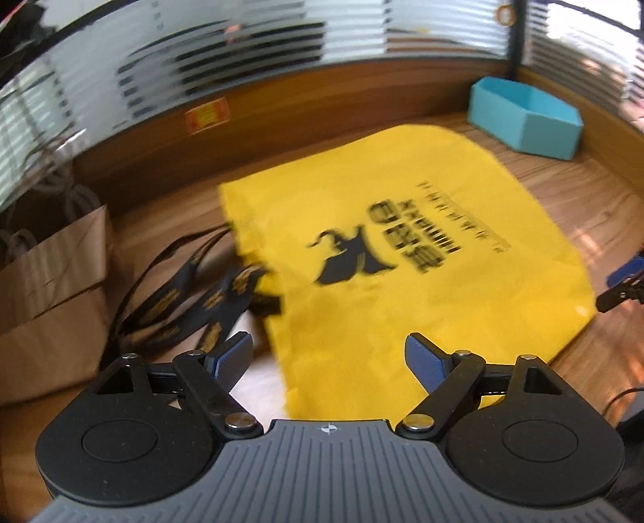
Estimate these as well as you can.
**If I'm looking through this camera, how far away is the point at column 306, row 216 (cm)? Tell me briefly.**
Estimated at 34.0 centimetres.

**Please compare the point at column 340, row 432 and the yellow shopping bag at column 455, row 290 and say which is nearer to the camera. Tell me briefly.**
The point at column 340, row 432, I think.

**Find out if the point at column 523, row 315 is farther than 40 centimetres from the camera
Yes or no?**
No.

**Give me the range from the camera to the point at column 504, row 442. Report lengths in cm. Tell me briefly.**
Estimated at 5.1 centimetres.

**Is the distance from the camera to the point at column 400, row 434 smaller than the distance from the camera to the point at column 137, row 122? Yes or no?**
Yes.

